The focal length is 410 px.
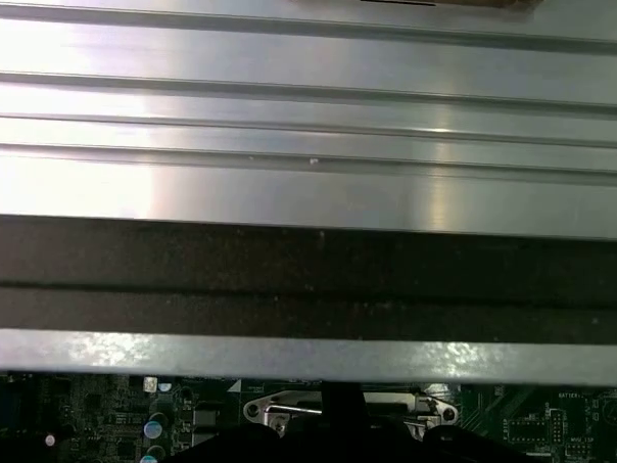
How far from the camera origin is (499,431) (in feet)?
0.638

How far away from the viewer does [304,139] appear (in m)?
0.228

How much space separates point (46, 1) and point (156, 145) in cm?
10.6

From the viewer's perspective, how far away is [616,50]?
0.776ft

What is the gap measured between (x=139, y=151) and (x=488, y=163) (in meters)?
0.197

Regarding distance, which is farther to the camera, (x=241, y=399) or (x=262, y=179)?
(x=262, y=179)

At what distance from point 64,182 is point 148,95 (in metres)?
0.066

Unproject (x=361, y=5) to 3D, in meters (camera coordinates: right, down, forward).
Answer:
(0.031, -0.132, 0.234)

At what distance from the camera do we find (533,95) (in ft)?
0.764

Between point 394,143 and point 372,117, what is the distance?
0.020 m

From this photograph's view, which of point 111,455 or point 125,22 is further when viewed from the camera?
point 125,22

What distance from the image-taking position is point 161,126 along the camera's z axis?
226 millimetres

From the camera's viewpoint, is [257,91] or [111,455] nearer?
[111,455]

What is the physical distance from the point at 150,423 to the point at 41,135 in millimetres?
165

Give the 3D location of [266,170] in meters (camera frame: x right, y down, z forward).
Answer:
(-0.024, -0.034, 0.227)

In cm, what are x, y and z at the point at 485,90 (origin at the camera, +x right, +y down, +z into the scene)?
(10.3, -8.2, 23.2)

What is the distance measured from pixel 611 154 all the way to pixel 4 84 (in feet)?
1.145

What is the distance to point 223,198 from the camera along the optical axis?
0.735 ft

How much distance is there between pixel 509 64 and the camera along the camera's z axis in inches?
9.21

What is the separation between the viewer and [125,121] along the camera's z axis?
225 millimetres

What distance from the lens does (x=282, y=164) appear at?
228 mm
